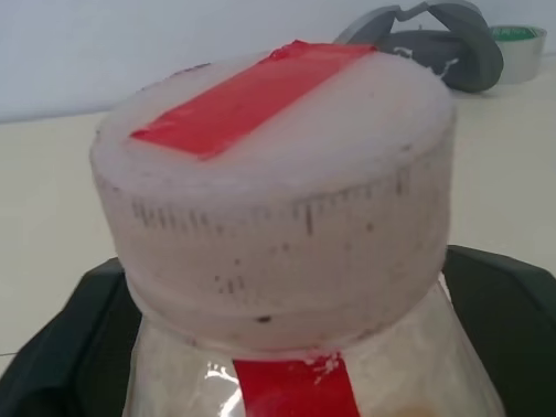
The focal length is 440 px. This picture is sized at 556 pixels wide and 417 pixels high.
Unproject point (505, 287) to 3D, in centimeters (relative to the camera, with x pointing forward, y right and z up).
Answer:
(7.5, 3.9, -1.4)

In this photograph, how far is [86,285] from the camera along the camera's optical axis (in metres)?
0.072

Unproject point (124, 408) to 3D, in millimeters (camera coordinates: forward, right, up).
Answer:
(72, -26, -34)

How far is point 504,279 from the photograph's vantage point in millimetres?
75

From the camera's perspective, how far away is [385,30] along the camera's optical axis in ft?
1.378

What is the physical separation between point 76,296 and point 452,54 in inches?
18.99

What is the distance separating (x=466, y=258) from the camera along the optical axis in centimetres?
8.6

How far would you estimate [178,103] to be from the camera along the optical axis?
0.069 m

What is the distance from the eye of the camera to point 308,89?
0.218ft

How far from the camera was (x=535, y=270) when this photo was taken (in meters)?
0.075

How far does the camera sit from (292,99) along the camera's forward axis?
0.066 meters

